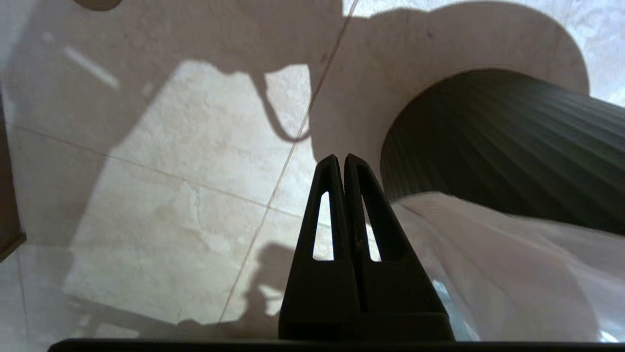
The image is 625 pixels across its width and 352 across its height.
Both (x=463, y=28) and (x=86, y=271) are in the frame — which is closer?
(x=463, y=28)

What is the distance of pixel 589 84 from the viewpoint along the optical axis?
320 mm

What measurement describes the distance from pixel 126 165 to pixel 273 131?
0.595ft

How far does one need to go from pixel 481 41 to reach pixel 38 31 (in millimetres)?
417

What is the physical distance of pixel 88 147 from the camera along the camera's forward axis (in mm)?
359

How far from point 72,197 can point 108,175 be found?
6.6 centimetres

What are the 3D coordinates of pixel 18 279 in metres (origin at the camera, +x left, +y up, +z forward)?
(0.448, -0.152, 0.478)

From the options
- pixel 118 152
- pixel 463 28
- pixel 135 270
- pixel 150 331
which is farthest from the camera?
pixel 150 331

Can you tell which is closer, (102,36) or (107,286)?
(102,36)

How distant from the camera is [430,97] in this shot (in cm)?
31.6

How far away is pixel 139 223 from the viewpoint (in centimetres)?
41.9

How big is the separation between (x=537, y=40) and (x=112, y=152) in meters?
0.46

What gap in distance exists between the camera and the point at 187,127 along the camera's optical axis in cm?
34.7

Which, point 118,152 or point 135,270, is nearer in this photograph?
point 118,152

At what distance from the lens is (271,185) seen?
15.24 inches

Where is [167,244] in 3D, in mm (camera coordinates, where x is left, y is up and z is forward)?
(204, -91, 440)

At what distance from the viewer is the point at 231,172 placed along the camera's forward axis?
378 millimetres

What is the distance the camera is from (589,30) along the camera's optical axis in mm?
293

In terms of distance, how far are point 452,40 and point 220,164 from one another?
10.85 inches

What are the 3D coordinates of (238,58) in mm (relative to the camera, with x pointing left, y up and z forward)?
(73, 117, 309)

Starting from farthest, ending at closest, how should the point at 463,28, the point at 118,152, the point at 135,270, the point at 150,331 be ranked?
the point at 150,331
the point at 135,270
the point at 118,152
the point at 463,28

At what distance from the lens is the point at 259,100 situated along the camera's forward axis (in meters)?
0.33

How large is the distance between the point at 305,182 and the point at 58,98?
0.28 m
